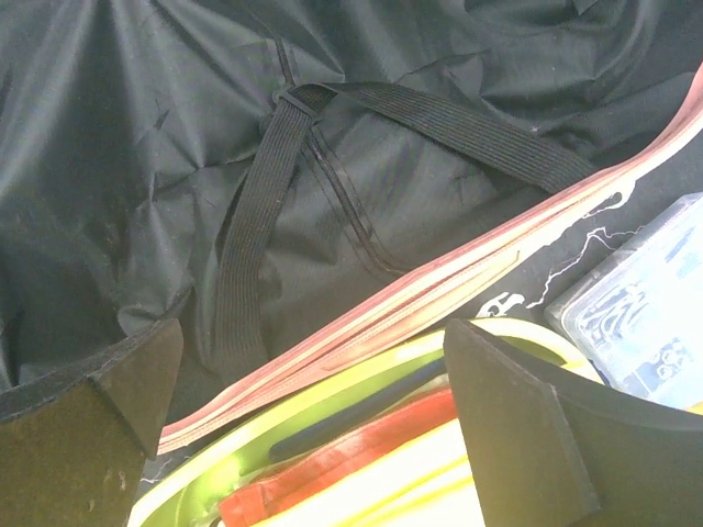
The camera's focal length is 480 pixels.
straight-line distance the point at (169, 430) to the point at (178, 502) (inches): 3.8
nearer of the point at (169, 430) and the point at (42, 357): point at (169, 430)
direct distance the point at (13, 260)–the point at (628, 325) (inches): 13.8
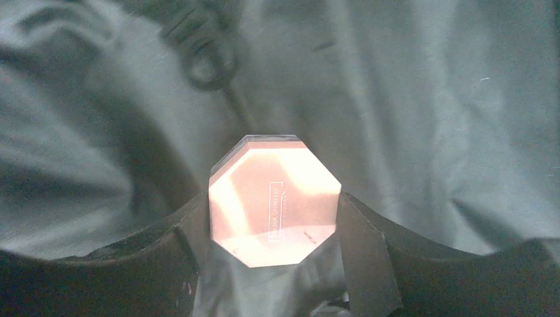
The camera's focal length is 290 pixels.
straight-line distance the point at (315, 90) to the point at (146, 26) (inches): 3.7
nearer of the point at (287, 147) and the point at (146, 26): point at (287, 147)
direct distance the point at (289, 186)–the point at (299, 257) (inches): 1.5
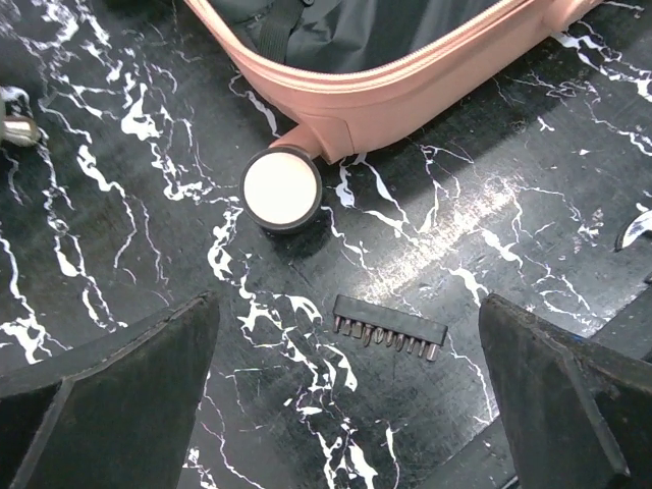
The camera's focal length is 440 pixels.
straight-line distance the point at (610, 436) to the point at (358, 112) (inches): 8.3
nearer of the point at (358, 112) and the point at (588, 75): point at (358, 112)
direct distance the point at (575, 122)–the point at (588, 75) (inches): 1.7
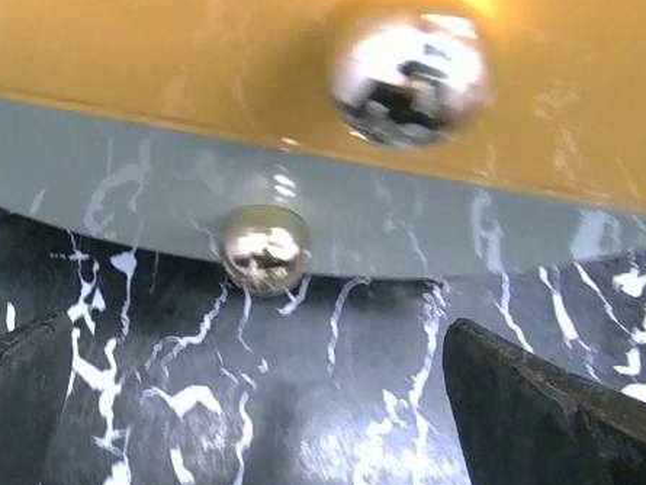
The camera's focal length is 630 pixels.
straight-line distance the point at (481, 366) to the point at (352, 379) (inches): 3.6
nearer of the point at (413, 76) and the point at (248, 439): point at (413, 76)
direct distance the point at (614, 280)–the point at (346, 350) (inches): 4.8
